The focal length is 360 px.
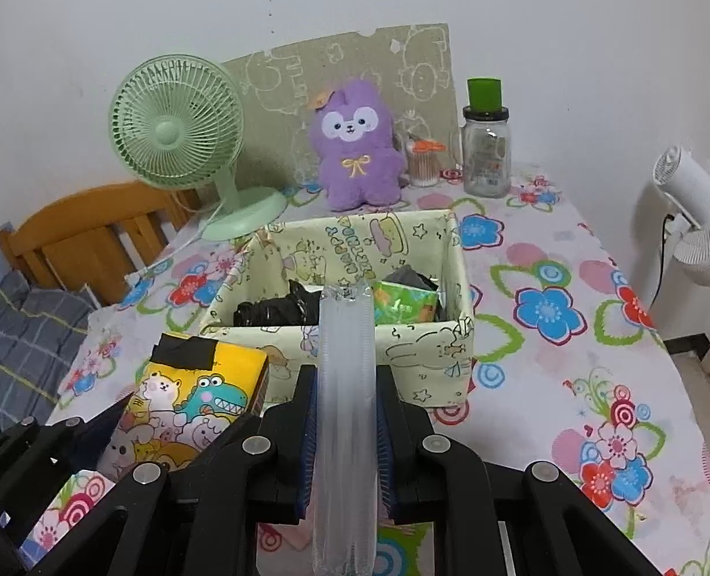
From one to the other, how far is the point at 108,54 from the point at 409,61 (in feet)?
2.053

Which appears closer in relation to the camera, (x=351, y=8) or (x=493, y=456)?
(x=493, y=456)

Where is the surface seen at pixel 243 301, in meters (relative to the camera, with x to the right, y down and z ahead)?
(-0.097, 0.012, 0.298)

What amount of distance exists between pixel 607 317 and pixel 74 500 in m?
0.563

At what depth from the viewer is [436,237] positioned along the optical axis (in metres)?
0.331

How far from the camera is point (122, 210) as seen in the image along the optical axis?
71.0 centimetres

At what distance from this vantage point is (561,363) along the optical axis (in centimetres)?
27.5

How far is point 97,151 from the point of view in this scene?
25.33 inches

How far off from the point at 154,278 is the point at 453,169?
0.561 meters

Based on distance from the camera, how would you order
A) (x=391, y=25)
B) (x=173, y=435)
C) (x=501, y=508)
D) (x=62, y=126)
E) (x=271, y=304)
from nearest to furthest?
1. (x=501, y=508)
2. (x=173, y=435)
3. (x=271, y=304)
4. (x=391, y=25)
5. (x=62, y=126)

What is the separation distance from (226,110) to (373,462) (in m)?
0.472

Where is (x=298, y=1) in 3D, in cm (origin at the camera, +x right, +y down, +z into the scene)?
(-9.1, -49.0, 45.6)

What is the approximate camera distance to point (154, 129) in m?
0.395

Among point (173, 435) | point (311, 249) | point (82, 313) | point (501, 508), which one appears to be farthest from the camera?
point (82, 313)

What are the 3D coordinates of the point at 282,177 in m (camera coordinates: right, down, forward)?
(-0.145, -0.222, 0.683)

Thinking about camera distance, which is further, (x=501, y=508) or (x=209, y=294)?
(x=209, y=294)

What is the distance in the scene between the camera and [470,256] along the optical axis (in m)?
0.414

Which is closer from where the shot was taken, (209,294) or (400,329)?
(400,329)

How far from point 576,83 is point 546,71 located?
0.066m

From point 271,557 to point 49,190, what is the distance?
42.33 inches

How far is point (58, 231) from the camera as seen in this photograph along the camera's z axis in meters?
0.760

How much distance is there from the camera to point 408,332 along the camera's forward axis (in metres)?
0.212

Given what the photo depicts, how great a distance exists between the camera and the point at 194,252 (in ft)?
1.811
